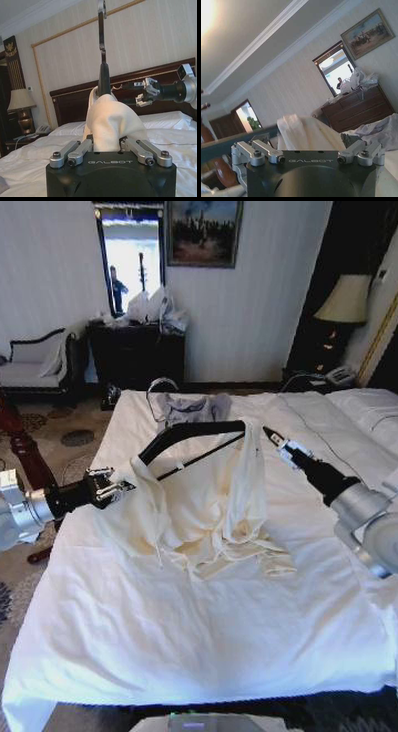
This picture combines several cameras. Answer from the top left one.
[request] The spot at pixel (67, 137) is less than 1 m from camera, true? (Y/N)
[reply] N
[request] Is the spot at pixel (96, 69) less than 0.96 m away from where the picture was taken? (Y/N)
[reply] N
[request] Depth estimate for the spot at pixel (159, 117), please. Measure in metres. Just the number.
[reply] 1.57
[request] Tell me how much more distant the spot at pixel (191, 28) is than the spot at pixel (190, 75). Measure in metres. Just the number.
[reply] 1.17
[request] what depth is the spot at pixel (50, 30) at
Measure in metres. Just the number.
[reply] 2.43
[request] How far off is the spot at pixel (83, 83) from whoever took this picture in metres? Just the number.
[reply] 2.28
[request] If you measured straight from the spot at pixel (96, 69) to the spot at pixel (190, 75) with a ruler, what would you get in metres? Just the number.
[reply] 1.73
